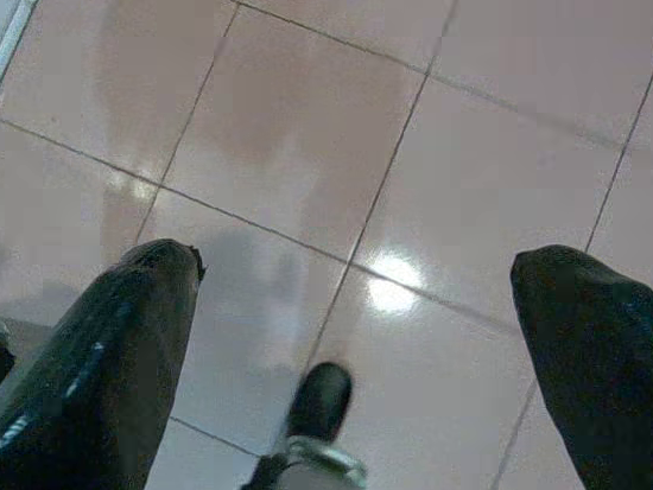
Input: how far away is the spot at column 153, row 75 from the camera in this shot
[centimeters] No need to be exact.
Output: 66 centimeters.
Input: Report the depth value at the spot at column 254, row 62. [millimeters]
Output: 662 millimeters.
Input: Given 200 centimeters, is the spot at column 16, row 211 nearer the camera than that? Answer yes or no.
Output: Yes.
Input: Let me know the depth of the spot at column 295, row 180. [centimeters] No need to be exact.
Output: 65 centimeters.
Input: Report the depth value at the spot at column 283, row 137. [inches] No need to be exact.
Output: 26 inches.
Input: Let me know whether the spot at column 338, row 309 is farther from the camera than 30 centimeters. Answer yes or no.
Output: Yes.
